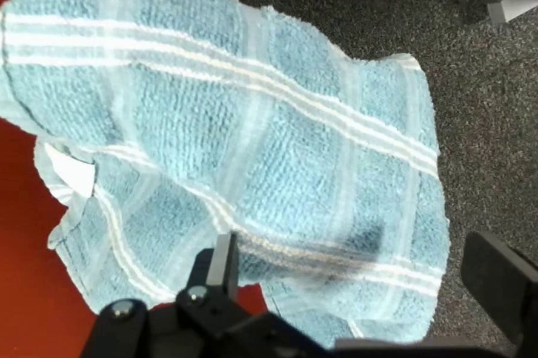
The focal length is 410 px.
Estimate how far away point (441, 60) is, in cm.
95.3
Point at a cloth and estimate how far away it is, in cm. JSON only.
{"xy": [222, 110], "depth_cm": 14.0}
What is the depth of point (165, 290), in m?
0.185
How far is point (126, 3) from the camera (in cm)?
13.1
